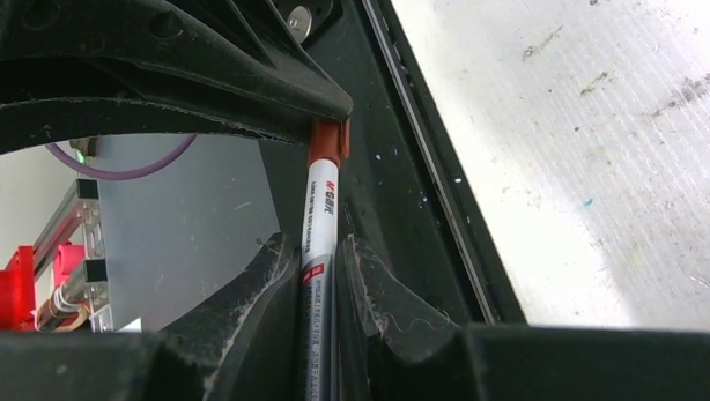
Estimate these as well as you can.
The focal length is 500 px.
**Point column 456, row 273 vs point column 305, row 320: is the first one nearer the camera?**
No.

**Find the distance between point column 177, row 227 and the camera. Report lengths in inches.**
20.2

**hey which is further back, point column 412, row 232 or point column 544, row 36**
point column 412, row 232

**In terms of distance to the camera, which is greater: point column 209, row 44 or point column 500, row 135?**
point column 500, row 135

